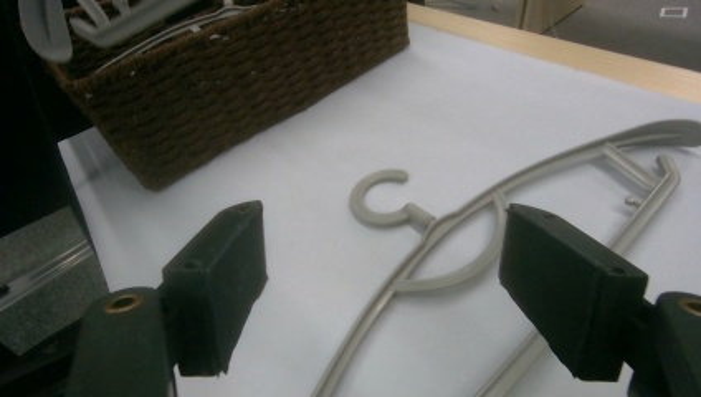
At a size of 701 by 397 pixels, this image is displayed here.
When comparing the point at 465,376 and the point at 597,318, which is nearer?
the point at 597,318

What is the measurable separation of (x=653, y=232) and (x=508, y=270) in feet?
0.732

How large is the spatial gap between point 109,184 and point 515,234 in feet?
1.387

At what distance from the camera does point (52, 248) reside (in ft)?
4.034

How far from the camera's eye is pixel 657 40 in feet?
4.879

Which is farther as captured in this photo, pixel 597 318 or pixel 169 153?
pixel 169 153

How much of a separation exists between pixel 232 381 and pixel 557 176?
0.289m

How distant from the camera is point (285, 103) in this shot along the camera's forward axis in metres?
0.402

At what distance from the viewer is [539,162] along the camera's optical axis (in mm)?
293

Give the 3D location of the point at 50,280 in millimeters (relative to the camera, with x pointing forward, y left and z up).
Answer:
(1138, 956, -257)

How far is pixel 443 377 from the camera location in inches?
8.22

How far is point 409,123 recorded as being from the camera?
37.3 cm

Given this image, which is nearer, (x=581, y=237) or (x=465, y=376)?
(x=581, y=237)

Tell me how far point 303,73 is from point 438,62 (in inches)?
6.78

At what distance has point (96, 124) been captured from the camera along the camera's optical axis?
0.311 meters

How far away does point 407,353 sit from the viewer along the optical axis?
0.222 meters

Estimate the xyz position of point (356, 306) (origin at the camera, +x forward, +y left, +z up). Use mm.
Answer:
(248, -5, -74)

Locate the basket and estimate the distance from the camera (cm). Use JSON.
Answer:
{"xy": [238, 75], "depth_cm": 35.6}
